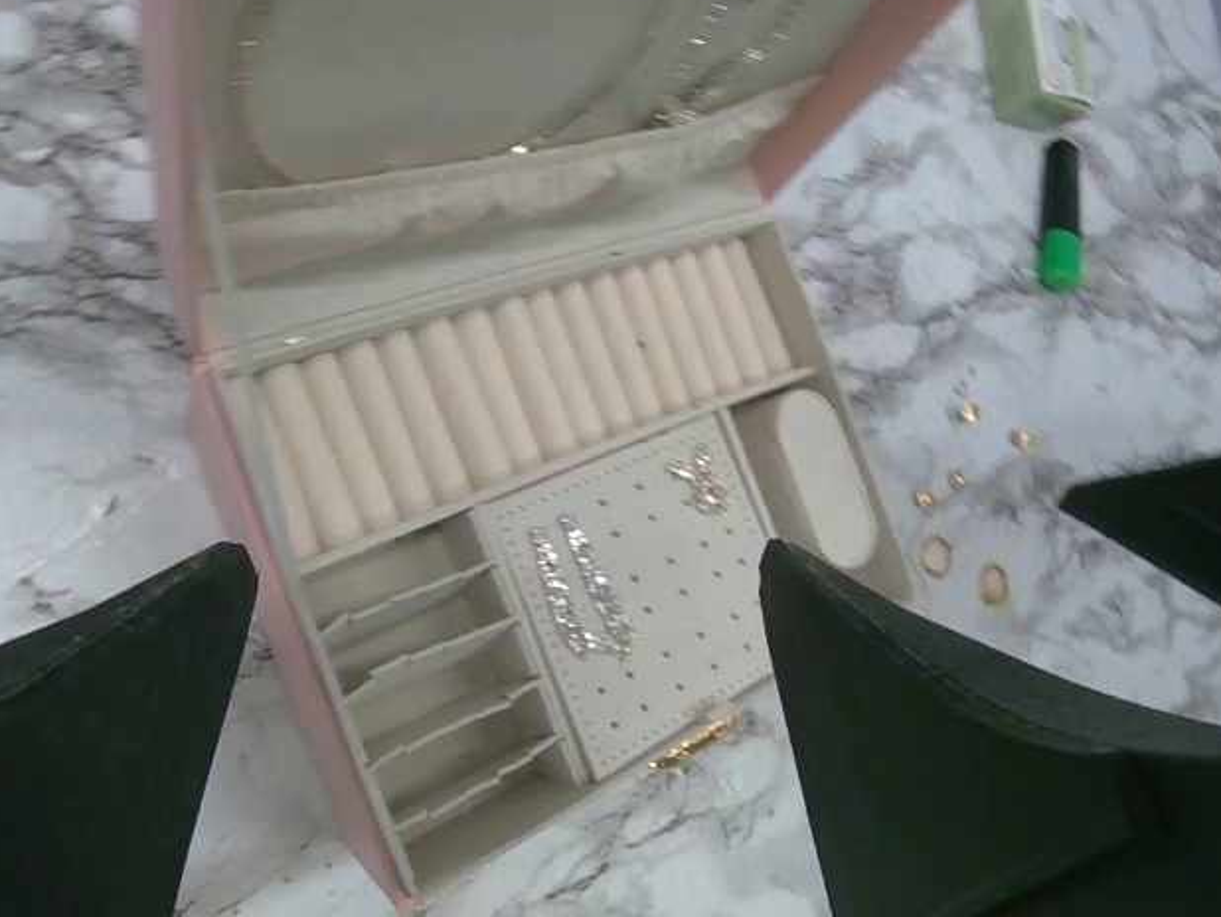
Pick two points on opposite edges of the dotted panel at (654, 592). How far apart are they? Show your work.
True size ≈ 9.2 cm
Edges: (597, 459), (702, 704)
Apparent size = √((702 - 597)² + (704 - 459)²) = 267 px
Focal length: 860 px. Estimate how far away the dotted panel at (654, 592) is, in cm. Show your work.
Distance = focal length · true size / apparent size = 860 · 9.2 / 267 = 29.6 cm
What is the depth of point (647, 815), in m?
0.37
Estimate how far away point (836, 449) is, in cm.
33.3
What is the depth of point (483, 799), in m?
0.27
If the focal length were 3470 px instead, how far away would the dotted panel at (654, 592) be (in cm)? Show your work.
Distance = focal length · true size / apparent size = 3470 · 9.2 / 267 = 119.6 cm
